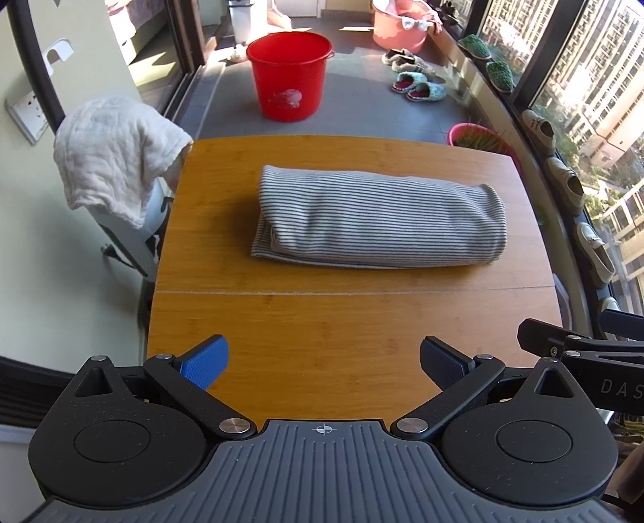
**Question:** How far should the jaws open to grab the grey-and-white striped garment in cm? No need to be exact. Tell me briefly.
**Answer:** Maybe 12 cm.

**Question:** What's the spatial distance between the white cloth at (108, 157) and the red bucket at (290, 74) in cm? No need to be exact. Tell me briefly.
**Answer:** Just about 89 cm.

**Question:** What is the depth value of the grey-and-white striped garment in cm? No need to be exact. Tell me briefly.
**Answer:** About 34 cm from the camera.

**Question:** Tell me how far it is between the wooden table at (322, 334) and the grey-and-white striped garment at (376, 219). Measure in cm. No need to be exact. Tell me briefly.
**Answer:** The distance is about 15 cm.

